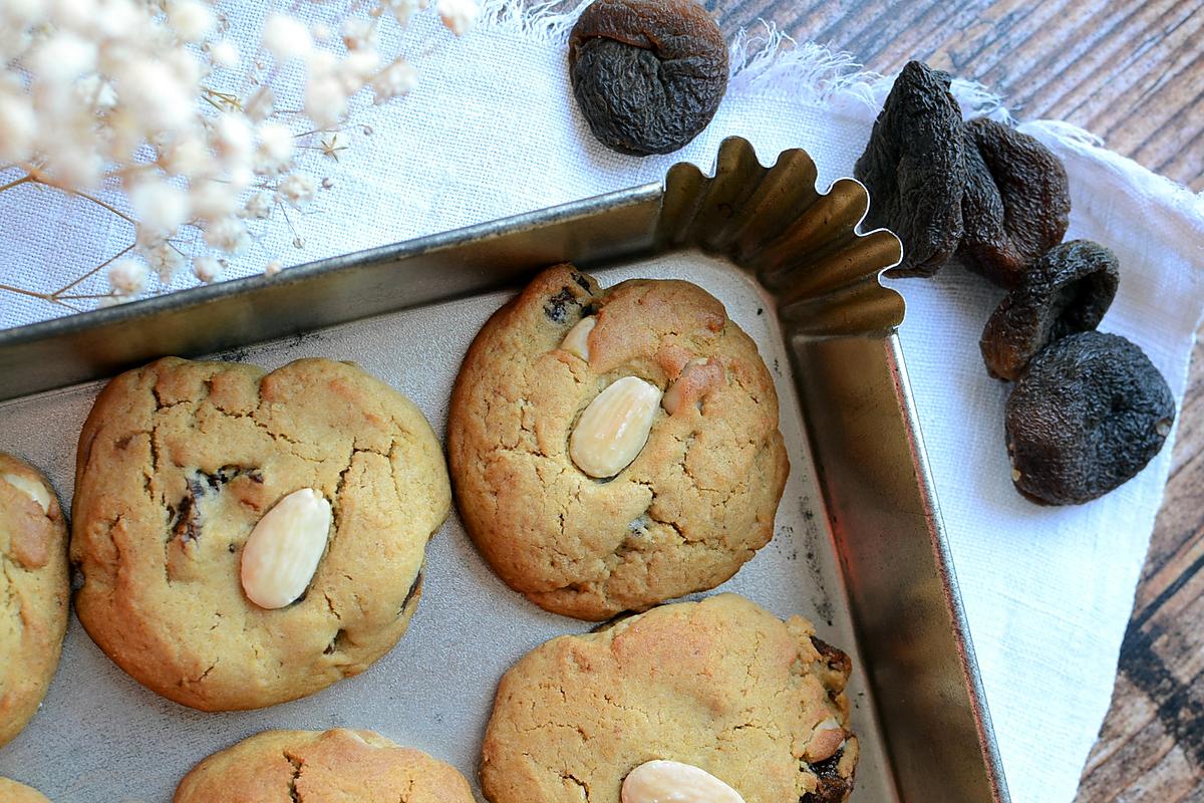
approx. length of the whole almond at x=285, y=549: 23 mm
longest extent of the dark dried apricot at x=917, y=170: 40 mm
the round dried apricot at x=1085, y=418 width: 30 mm
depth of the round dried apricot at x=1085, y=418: 330 mm
